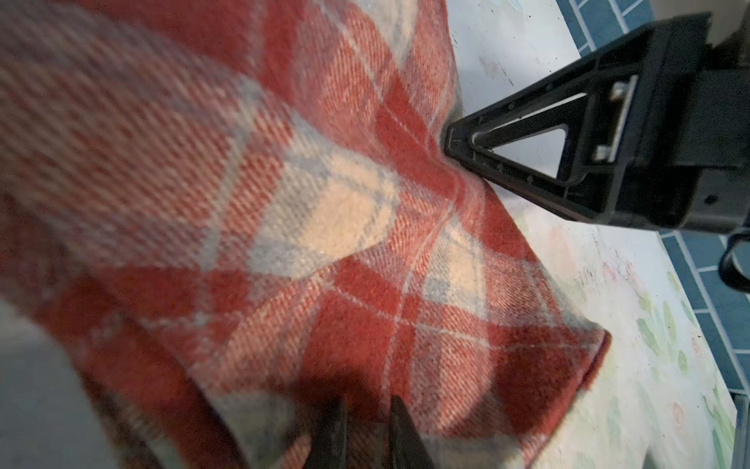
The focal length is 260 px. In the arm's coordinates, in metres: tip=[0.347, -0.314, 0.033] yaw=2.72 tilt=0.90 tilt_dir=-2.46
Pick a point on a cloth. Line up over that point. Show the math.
Cloth: pixel (259, 258)
Spot straight below the gripper: (362, 407)
Offset right in the image ~ -0.042 m
Offset up in the image ~ 0.043 m
Image right, in the arm's axes = (cos(yaw), sin(yaw)) = (cos(2.72), sin(2.72)) = (-0.912, 0.409)
Image up, in the arm's axes = (-sin(yaw), cos(yaw)) = (-0.409, -0.912)
Move = offset right * image right + offset up * image up = -0.042 * (-0.912, 0.409) + 0.043 * (-0.409, -0.912) = (0.021, -0.056) m
Goal = tip + move = (0.347, -0.314) + (0.021, -0.056) = (0.368, -0.370) m
Distance to move = sqrt(0.021**2 + (-0.056)**2) = 0.060 m
Lined up to begin with (within 0.02 m)? 0.060 >= 0.02, so no
